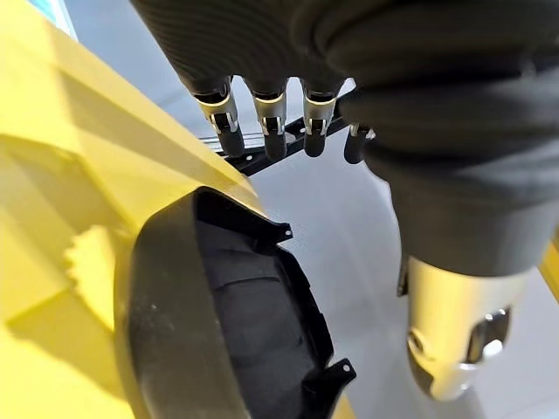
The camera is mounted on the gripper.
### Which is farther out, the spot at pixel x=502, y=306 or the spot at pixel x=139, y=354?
the spot at pixel x=139, y=354

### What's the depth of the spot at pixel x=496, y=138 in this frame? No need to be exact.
0.05 m

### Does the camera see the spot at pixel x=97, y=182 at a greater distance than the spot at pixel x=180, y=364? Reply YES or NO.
YES

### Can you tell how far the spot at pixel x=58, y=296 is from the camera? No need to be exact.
0.08 m

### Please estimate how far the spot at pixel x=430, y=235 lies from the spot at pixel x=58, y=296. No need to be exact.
0.11 m

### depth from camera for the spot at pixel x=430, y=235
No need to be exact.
0.06 m

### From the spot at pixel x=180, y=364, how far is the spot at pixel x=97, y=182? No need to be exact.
0.09 m

